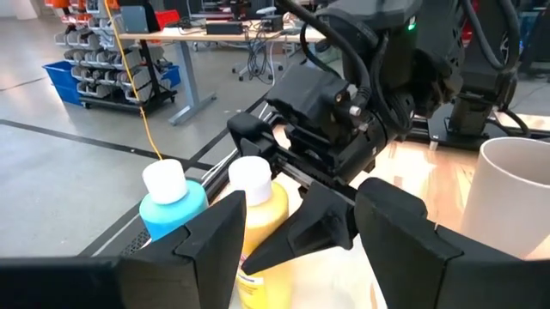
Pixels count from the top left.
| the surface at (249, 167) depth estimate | 18cm |
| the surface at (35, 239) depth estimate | 143cm |
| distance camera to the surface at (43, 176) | 191cm |
